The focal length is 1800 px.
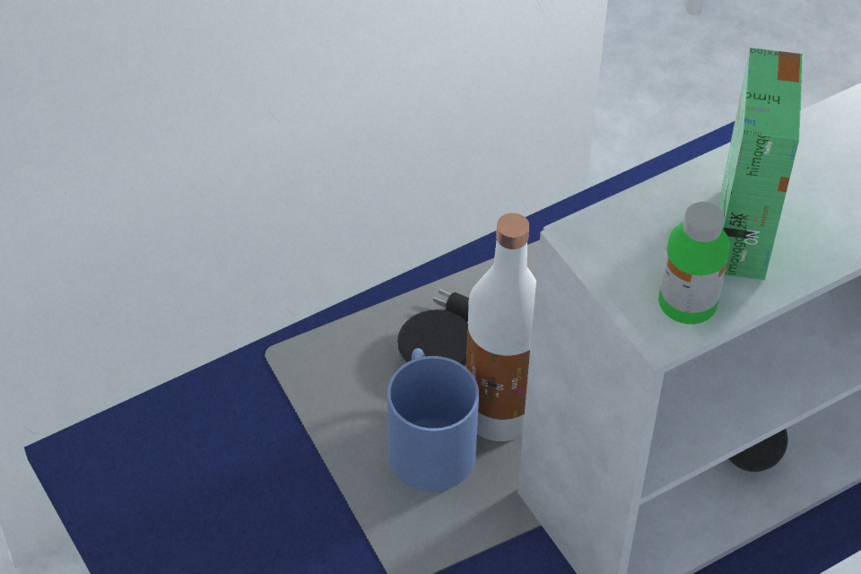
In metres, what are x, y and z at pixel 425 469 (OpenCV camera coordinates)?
(-0.005, 0.183, 1.804)

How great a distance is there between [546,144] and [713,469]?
0.797 metres

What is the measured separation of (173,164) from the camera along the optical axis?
7.026 ft

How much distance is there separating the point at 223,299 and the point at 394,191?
269 millimetres

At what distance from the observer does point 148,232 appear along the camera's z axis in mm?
2203

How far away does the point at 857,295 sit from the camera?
1732 millimetres

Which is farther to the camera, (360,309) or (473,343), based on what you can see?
(360,309)

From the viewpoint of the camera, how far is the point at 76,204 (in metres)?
2.101

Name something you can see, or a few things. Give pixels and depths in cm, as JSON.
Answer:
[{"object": "bottle", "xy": [502, 333], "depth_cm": 173.0}]

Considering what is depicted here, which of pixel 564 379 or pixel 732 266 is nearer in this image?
pixel 732 266

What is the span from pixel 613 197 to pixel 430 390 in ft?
1.277

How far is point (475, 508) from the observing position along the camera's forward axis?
1822mm

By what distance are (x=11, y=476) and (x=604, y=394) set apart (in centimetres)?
112.7

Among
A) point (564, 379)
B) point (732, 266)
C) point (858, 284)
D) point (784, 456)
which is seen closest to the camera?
point (732, 266)

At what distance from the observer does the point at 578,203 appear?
2.085 m

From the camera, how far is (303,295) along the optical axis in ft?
8.098

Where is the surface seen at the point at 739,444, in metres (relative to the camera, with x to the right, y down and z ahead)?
(0.278, 0.142, 1.623)

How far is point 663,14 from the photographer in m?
3.286
